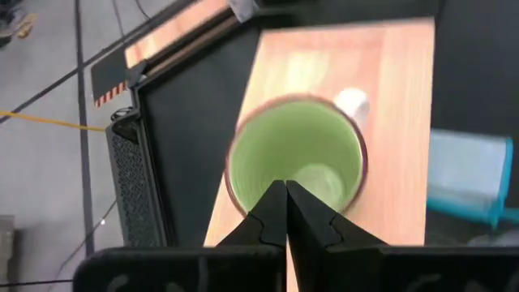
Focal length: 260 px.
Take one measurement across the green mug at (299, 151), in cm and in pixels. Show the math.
Actual size ~ 8.7 cm
Edges: (227, 154), (365, 149)
Apparent size = sqrt((365 - 227)**2 + (154 - 149)**2) = 138 px
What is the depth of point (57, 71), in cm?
259.1
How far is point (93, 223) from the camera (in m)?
1.728
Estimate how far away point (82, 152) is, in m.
2.030
